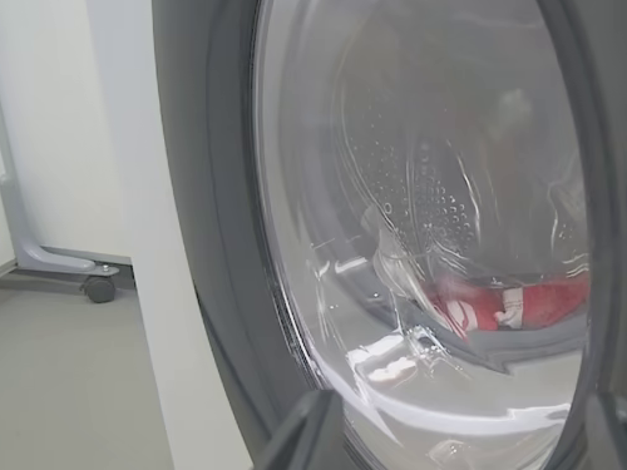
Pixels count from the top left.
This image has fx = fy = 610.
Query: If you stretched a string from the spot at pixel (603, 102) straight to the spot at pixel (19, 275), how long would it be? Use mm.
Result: About 1529 millimetres
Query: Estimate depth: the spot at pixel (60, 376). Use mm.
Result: About 1114 millimetres
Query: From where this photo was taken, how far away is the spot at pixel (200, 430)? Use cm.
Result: About 59.3 centimetres
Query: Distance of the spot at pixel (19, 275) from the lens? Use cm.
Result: About 149.7 centimetres
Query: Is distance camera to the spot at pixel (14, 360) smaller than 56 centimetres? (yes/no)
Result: No
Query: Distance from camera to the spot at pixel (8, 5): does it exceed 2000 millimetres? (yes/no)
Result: No
